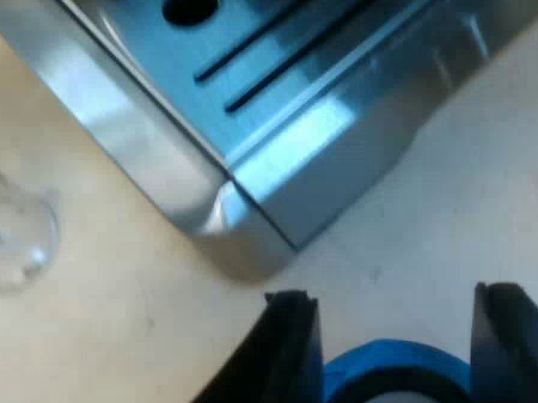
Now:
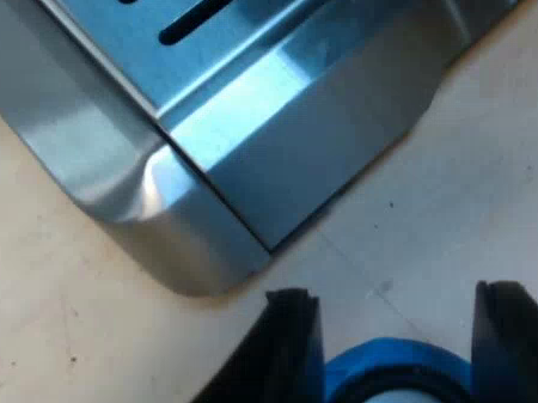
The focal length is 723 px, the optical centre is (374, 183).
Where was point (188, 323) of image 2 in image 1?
[235, 300]
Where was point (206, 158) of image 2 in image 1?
[257, 192]
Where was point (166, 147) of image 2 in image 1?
[230, 184]
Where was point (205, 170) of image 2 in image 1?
[256, 200]
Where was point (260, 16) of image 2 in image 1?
[292, 92]
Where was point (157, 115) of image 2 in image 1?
[224, 162]
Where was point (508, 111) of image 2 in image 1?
[469, 144]
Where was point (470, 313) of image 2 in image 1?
[437, 294]
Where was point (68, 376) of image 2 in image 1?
[150, 337]
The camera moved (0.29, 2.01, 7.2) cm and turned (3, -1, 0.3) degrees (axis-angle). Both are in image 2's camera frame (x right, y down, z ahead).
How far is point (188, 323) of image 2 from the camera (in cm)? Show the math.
Match in image 1: (235, 300)
Lens distortion: small
With the camera's turn undone = (235, 300) rotated by (-3, 1, -0.3) degrees = (247, 339)
Parallax in x = 247 - 188 = 59 px
Pixels from centre = 247 - 374 = -127 px
Depth = (focal length * move right - pixels from centre * move ahead) / parallax = (723 * 0.29 - (-127) * 7.2) / 59 = (209.67 - (-914.4)) / 59 = 1124.07 / 59 = 19.1 cm
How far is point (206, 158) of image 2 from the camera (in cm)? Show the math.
Match in image 1: (257, 192)
Lens distortion: small
With the camera's turn undone = (257, 192) rotated by (-3, 1, -0.3) degrees = (270, 230)
Parallax in y = 230 - 158 = 72 px
Pixels from centre = 230 - 183 = 47 px
Depth = (focal length * move down - pixels from centre * move ahead) / parallax = (723 * 2.01 - 47 * 7.2) / 72 = (1453.23 - 338.4) / 72 = 1114.83 / 72 = 15.5 cm
